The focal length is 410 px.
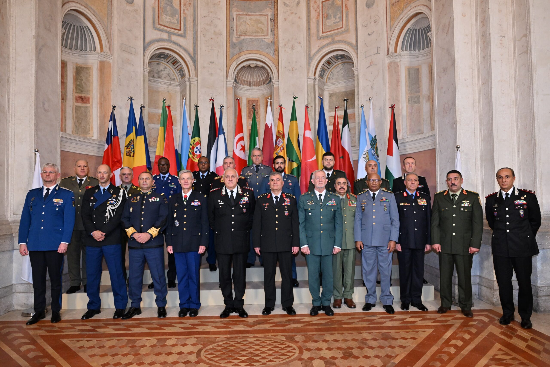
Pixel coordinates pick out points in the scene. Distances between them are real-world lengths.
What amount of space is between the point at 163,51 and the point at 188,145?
2.79 metres

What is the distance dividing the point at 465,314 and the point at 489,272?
868 mm

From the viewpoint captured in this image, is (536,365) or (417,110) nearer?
(536,365)

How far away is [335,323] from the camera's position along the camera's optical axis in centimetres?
426

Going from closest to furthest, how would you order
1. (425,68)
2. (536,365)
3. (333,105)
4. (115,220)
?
1. (536,365)
2. (115,220)
3. (425,68)
4. (333,105)

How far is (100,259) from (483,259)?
15.3 ft

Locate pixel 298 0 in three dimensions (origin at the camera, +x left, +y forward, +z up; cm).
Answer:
(-53, 945, 420)

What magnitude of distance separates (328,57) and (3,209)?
698cm

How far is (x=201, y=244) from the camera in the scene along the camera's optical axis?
4625 mm

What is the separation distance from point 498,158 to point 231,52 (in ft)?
20.8

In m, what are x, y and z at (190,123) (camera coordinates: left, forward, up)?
(1.89, 9.22, 1.33)

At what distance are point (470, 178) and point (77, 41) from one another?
7392mm

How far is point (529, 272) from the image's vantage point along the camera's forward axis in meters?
4.23

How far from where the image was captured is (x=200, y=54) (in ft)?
30.3

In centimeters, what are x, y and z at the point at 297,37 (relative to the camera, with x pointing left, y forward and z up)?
(-52, 942, 335)

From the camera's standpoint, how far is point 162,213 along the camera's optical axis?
15.1 ft

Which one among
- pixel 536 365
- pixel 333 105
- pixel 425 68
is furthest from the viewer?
pixel 333 105

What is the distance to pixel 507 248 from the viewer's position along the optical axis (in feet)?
13.9

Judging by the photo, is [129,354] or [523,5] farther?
[523,5]

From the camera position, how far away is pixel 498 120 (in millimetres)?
5352

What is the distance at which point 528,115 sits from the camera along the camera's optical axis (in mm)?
5086

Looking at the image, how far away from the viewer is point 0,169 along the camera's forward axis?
507 cm
